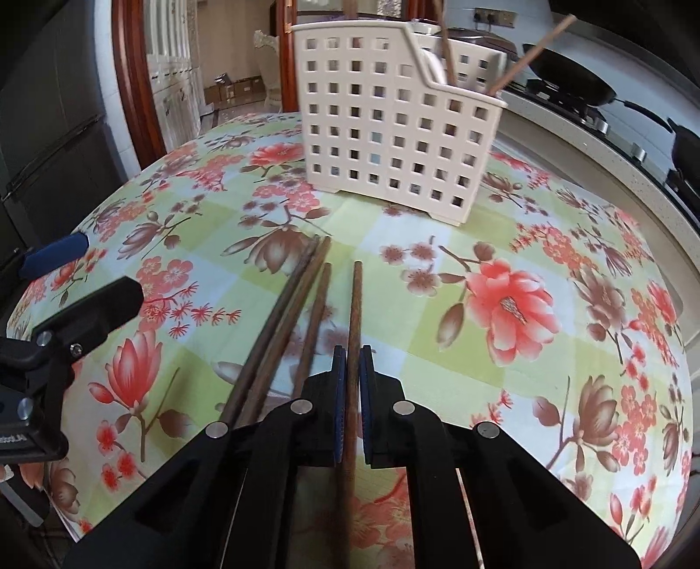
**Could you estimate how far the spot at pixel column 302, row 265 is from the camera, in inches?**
It's 6.8 in away.

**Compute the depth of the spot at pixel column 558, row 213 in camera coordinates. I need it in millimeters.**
Roughly 238 mm.

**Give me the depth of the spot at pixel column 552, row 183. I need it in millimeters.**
It's 293 mm away.

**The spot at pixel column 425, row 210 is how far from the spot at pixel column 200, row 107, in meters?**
Looks like 4.823 m.

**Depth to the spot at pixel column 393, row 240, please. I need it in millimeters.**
Close to 191 mm.

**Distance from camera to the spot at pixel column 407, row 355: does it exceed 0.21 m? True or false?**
false

